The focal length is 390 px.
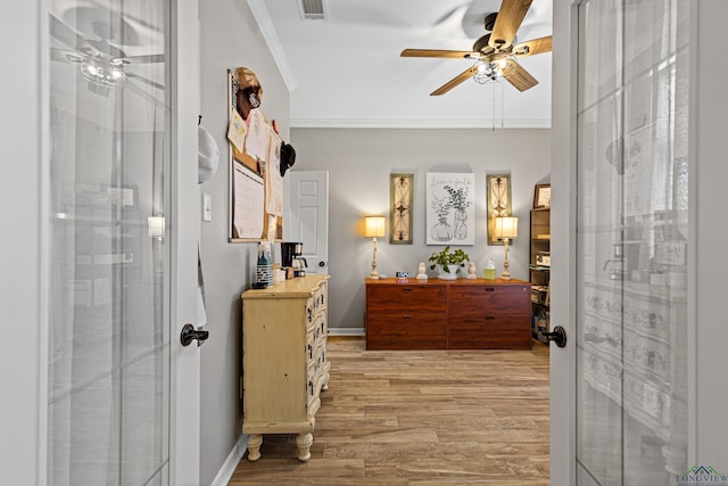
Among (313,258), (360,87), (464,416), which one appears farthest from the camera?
(313,258)

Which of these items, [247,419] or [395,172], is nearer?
[247,419]

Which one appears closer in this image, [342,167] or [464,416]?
[464,416]

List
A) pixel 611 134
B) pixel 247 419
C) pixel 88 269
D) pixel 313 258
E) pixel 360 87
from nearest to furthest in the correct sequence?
pixel 88 269
pixel 611 134
pixel 247 419
pixel 360 87
pixel 313 258

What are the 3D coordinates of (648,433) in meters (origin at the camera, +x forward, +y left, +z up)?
(0.77, -0.56, -0.37)

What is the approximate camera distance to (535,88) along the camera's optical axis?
13.1 feet

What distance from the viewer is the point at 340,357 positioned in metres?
4.01

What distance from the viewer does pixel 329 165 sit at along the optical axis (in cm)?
491

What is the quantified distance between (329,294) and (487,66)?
3117 mm

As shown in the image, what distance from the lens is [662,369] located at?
727mm

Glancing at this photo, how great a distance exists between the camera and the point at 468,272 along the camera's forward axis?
4.81 meters

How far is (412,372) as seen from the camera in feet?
11.7

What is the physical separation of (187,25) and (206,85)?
0.70 meters

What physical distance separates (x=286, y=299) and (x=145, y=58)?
1.43 meters

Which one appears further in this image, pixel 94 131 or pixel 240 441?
pixel 240 441

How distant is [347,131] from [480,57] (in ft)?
8.11

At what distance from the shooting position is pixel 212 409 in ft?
6.07

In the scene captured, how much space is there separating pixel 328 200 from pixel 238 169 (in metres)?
2.66

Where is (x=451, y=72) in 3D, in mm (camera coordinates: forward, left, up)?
(3713, -827, 1621)

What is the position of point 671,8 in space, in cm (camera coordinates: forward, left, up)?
(71, -56, 42)

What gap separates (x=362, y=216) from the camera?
4.91m

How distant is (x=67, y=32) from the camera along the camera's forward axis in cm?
69

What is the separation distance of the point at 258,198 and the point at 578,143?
2.01 meters
